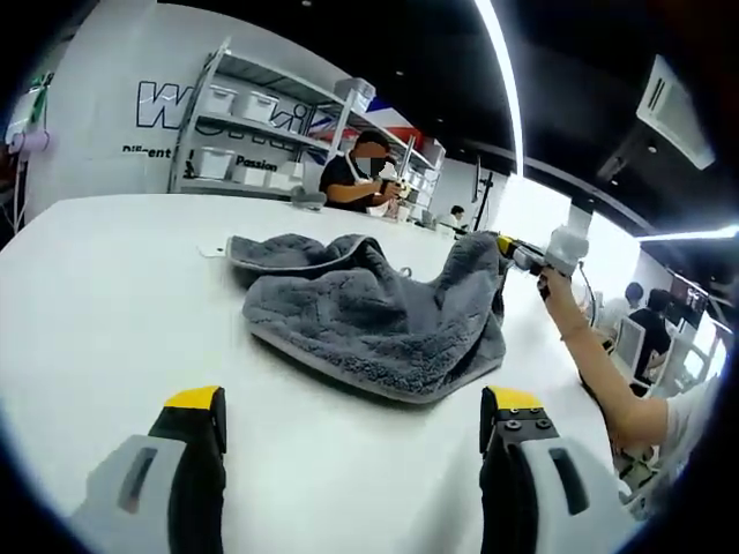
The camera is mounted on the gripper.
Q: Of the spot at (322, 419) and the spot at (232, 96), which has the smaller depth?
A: spot at (322, 419)
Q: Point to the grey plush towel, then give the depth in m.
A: (370, 313), 0.225 m
